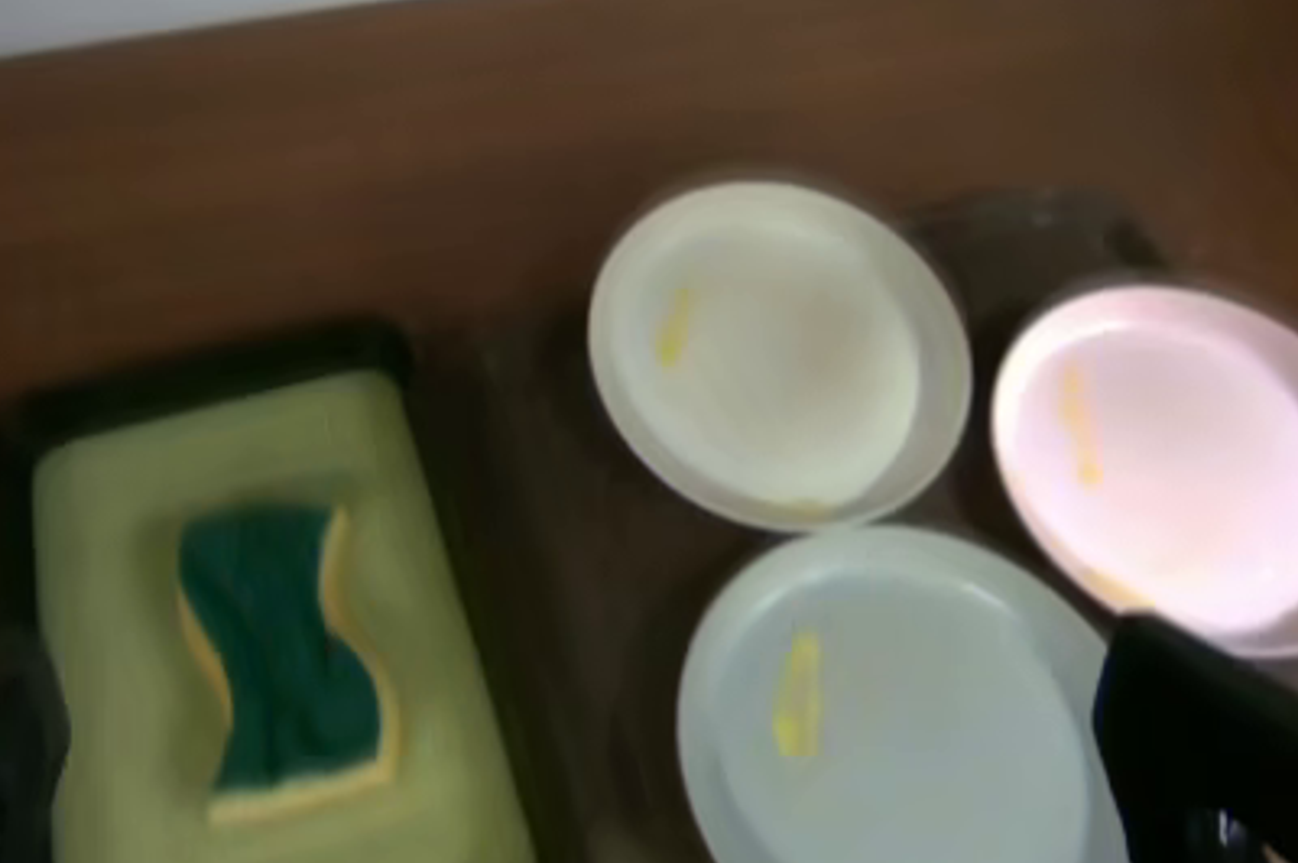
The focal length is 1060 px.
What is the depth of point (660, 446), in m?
0.501
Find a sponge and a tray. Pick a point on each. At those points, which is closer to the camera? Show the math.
Sponge: pixel (293, 673), depth ≈ 40.2 cm
Tray: pixel (601, 566), depth ≈ 46.8 cm
Depths: 40.2 < 46.8
Closer to the camera: sponge
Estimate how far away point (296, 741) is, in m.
0.391
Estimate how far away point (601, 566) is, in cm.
46.8
